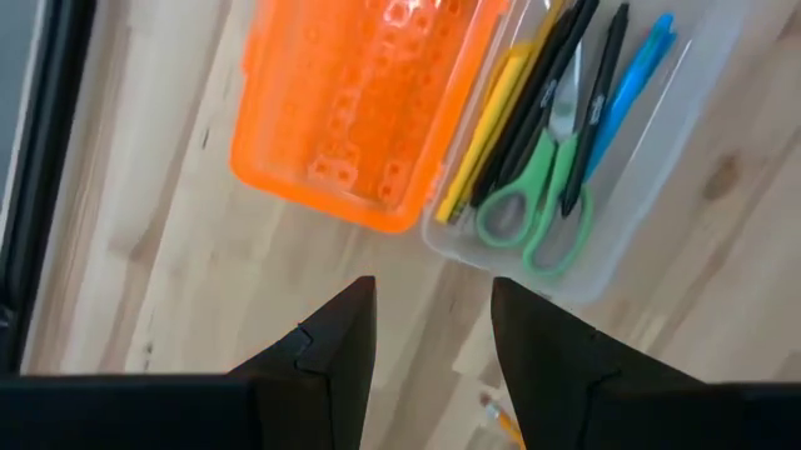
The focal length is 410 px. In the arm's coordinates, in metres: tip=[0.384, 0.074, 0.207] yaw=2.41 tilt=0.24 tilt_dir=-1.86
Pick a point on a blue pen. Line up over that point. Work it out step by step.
Blue pen: at (660, 41)
Spot straight below the gripper: (444, 220)
Gap right in the picture ≈ 0.136 m
Gap up in the picture ≈ 0.118 m
Picture right, in the arm's axes = (cos(yaw), sin(yaw)) = (cos(2.41), sin(2.41)) = (-0.744, 0.668)
Picture up, in the arm's axes = (-sin(yaw), cos(yaw)) = (-0.668, -0.744)
Move = gap right × picture right + gap up × picture up = 0.136 × (-0.744, 0.668) + 0.118 × (-0.668, -0.744) = (-0.180, 0.003) m
Goal = tip + move = (0.384, 0.074) + (-0.180, 0.003) = (0.204, 0.077) m
Distance to move = √((-0.180)² + 0.003²) = 0.180 m
Lined up before the move (within 0.02 m)? 0.180 ≥ 0.02, so no
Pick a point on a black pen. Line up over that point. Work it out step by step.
Black pen: at (588, 131)
Spot straight below the gripper: (444, 220)
Gap right in the picture ≈ 0.093 m
Gap up in the picture ≈ 0.061 m
Picture right, in the arm's axes = (cos(yaw), sin(yaw)) = (cos(2.41), sin(2.41)) = (-0.744, 0.668)
Picture up, in the arm's axes = (-sin(yaw), cos(yaw)) = (-0.668, -0.744)
Move = gap right × picture right + gap up × picture up = 0.093 × (-0.744, 0.668) + 0.061 × (-0.668, -0.744) = (-0.110, 0.017) m
Goal = tip + move = (0.384, 0.074) + (-0.110, 0.017) = (0.274, 0.091) m
Distance to move = √((-0.110)² + 0.017²) = 0.111 m
Lined up before the move (within 0.02 m)? 0.111 ≥ 0.02, so no
